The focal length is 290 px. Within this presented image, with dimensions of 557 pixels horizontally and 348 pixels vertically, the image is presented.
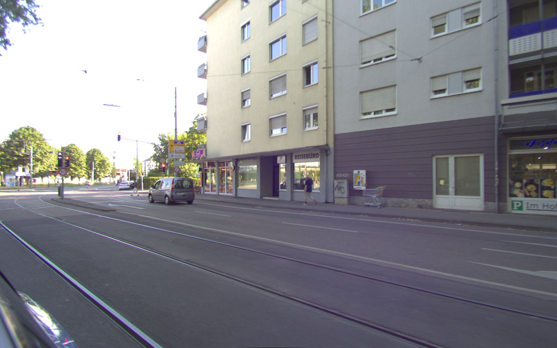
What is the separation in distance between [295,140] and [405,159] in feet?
23.6

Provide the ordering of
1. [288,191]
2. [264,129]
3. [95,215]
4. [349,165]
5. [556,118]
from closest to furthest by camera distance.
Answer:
1. [556,118]
2. [95,215]
3. [349,165]
4. [264,129]
5. [288,191]

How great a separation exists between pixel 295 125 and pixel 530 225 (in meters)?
12.7

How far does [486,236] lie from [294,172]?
1201 centimetres

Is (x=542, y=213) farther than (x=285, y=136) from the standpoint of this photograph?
No

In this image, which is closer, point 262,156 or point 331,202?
point 331,202

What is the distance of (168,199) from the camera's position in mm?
18223

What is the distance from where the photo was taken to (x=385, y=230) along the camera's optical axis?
10.0 metres

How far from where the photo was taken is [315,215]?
14880 mm

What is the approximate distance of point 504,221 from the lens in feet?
35.5

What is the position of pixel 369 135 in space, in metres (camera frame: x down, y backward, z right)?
(-1.92, -15.29, 5.03)

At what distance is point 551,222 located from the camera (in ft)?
33.6

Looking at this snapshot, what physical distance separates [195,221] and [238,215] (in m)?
2.90

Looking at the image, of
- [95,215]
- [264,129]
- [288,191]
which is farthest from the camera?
[288,191]

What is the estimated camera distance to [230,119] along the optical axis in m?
25.3

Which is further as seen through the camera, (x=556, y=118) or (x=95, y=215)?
(x=95, y=215)

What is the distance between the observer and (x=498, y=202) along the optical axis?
11.6 metres

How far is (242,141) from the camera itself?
24.1 metres

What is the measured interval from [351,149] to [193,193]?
414 inches

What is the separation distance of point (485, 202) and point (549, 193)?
6.61 ft

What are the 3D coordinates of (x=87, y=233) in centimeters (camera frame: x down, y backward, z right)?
(182, -897, -578)

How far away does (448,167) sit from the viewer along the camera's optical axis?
13.0 meters

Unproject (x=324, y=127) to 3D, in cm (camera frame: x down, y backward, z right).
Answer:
(-259, -1708, 299)
